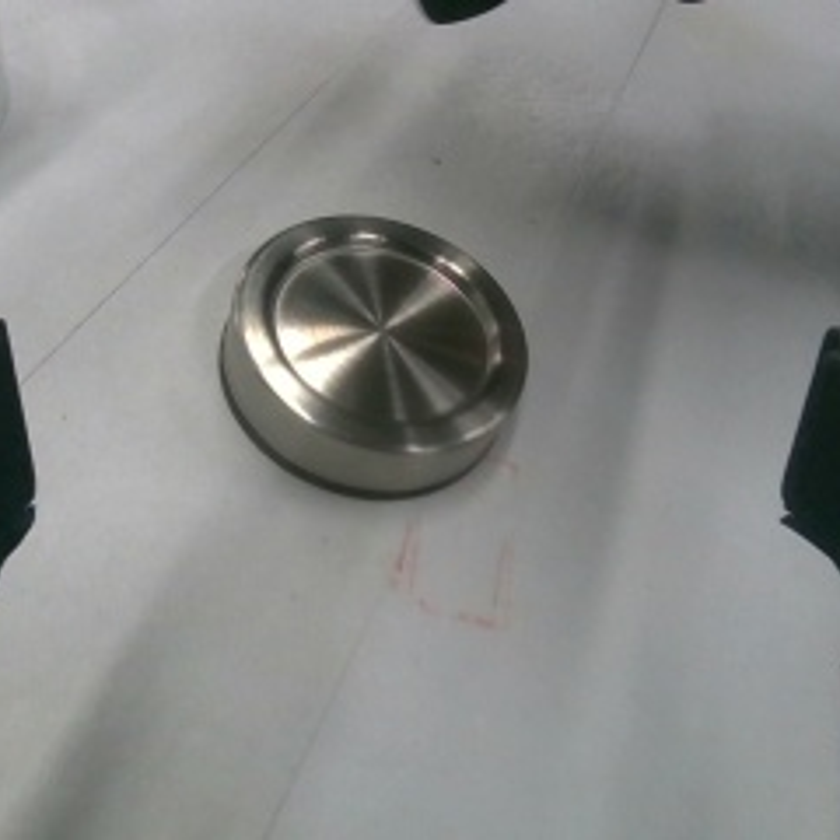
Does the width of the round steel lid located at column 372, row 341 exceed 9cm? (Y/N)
N

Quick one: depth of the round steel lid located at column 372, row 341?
The camera is 0.177m from the round steel lid located at column 372, row 341.

